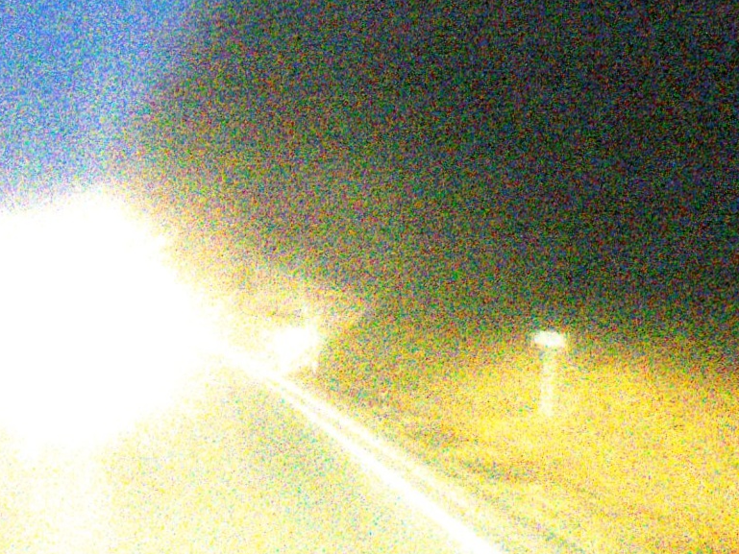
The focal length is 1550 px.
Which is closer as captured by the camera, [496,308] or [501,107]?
[496,308]

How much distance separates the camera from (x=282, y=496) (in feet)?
41.0

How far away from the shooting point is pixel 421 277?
45339 mm

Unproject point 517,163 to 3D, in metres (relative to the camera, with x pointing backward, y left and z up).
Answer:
(-36.24, -3.39, 2.49)

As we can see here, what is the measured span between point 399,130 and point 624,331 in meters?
24.0

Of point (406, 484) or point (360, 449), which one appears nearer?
point (406, 484)

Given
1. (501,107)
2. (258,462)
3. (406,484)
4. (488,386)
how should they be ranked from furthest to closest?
1. (501,107)
2. (488,386)
3. (258,462)
4. (406,484)

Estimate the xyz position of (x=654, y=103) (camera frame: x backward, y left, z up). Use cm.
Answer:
(-2515, -449, 262)

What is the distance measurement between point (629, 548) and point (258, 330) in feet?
98.5

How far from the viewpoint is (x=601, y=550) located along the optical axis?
942 cm

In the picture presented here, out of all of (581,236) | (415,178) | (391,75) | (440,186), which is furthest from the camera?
(415,178)

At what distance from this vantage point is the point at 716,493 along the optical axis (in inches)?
430

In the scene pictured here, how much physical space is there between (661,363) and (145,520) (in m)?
6.65

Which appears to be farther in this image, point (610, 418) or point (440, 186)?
point (440, 186)

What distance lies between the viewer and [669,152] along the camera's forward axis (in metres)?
23.9

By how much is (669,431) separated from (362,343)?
23923 mm

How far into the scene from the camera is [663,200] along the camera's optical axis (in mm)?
22039

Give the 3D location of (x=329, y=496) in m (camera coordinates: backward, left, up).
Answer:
(-12.29, 0.32, -1.66)

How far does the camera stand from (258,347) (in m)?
39.3

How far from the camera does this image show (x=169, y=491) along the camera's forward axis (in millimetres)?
12567

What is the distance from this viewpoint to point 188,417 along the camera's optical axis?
20.0 metres

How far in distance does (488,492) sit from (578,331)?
763 cm

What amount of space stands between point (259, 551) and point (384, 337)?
24983 mm
